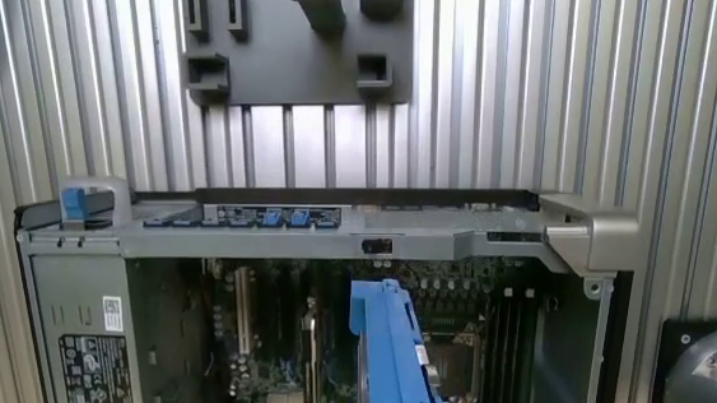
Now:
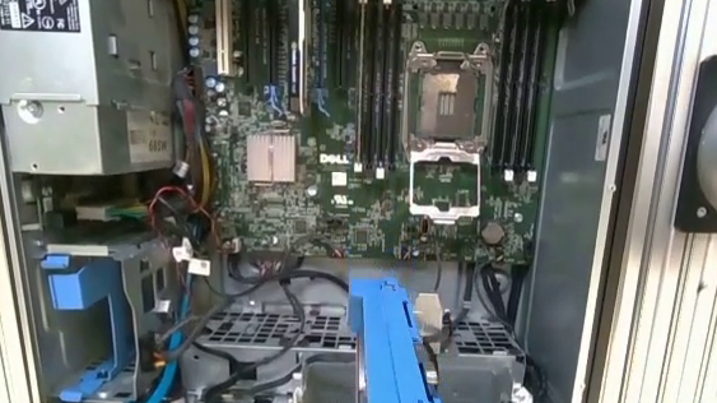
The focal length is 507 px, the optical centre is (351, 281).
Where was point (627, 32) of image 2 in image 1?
[588, 394]
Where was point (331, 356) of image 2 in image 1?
out of view
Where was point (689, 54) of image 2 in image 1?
[653, 316]
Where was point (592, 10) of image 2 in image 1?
[563, 331]
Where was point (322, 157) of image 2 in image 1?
out of view
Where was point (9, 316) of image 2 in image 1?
out of view
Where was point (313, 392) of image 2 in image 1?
out of view
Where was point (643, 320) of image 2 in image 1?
out of view
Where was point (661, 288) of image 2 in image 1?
out of view
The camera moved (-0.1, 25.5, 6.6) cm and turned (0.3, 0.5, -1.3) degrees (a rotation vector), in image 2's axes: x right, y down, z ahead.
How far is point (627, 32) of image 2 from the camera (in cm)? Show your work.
Same point in image 1: (588, 394)
Lens distortion: small
Without the rotation = (588, 394) rotated by (-0.3, -0.5, 1.3) degrees = (580, 402)
Shift in y = 402 - 32 = 370 px
Pixels from centre = 402 - 281 = 121 px
Depth = (focal length × move down - pixels from centre × move ahead) / shift = (507 × 25.5 - 121 × 6.6) / 370 = (12928.5 - 798.6) / 370 = 12129.9 / 370 = 32.8 cm
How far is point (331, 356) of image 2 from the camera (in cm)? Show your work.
Same point in image 1: out of view, so can't triangulate
Depth by eye ≈ 42.7 cm
